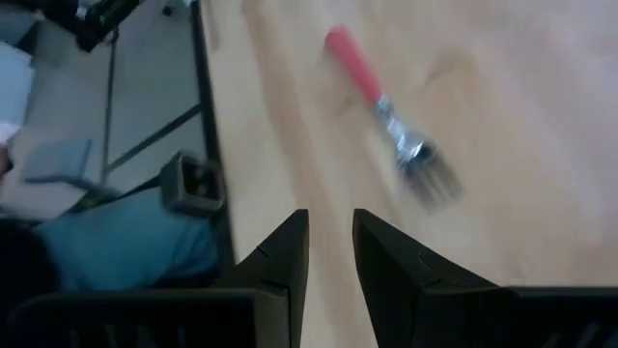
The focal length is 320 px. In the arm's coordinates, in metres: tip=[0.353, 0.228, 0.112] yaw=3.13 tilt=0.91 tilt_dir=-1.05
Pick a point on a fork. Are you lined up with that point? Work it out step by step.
Fork: at (386, 111)
Spot straight below the gripper: (421, 259)
Gap right in the picture: about -0.011 m
Gap up in the picture: about 0.108 m
Picture right, in the arm's axes = (cos(yaw), sin(yaw)) = (cos(3.13), sin(3.13)) = (-1.000, 0.012)
Picture up, in the arm's axes = (-sin(yaw), cos(yaw)) = (-0.012, -1.000)
Move = gap right * picture right + gap up * picture up = -0.011 * (-1.000, 0.012) + 0.108 * (-0.012, -1.000) = (0.010, -0.108) m
New position = tip + move = (0.353, 0.228) + (0.010, -0.108) = (0.363, 0.120) m
Length of the move = sqrt(0.010^2 + (-0.108)^2) = 0.108 m
Lined up (within 0.02 m)? 0.108 >= 0.02, so no
